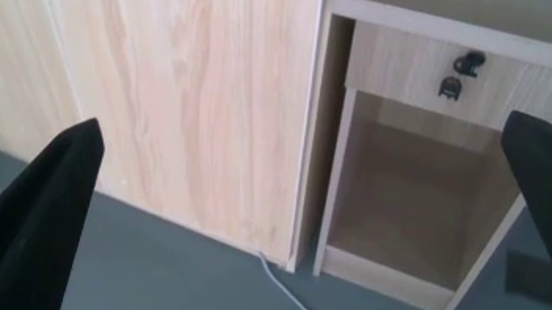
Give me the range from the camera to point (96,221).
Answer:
The range from the camera to point (96,221) is 113.1 centimetres.
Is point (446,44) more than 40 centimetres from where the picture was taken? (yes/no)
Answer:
yes
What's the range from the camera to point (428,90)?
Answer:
The estimated depth of point (428,90) from the camera is 65.9 centimetres.
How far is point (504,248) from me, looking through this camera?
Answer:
The distance from the camera to point (504,248) is 117.4 centimetres.
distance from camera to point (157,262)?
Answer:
In camera coordinates, point (157,262) has a depth of 109.0 centimetres.
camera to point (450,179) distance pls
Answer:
The range from the camera to point (450,179) is 113.5 centimetres.
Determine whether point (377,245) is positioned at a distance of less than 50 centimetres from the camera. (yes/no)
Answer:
no
